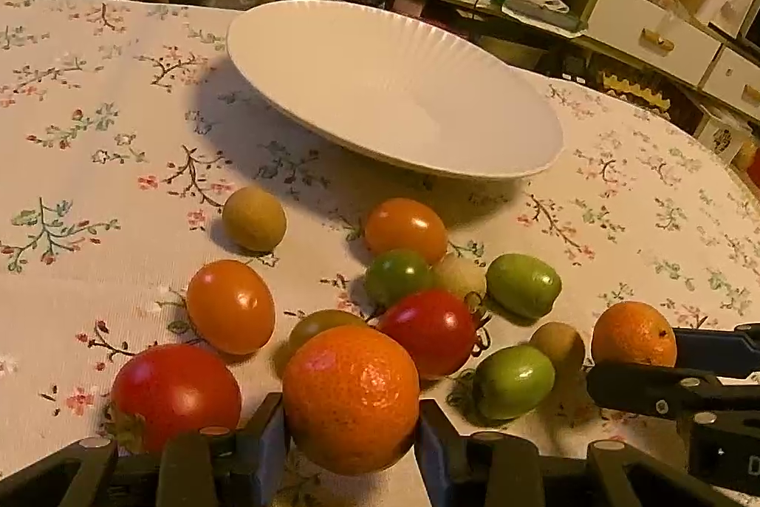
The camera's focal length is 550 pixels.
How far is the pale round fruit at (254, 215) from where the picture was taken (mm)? Roughly 227 mm.
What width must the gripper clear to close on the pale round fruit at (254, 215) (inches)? 1 in wide.
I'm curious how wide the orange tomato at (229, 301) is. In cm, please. Something like 3 cm.
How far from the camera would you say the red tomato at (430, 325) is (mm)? The red tomato at (430, 325) sits about 196 mm away.
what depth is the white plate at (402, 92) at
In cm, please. Depth: 36 cm.
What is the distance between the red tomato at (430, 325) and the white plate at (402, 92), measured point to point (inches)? About 9 in apart.
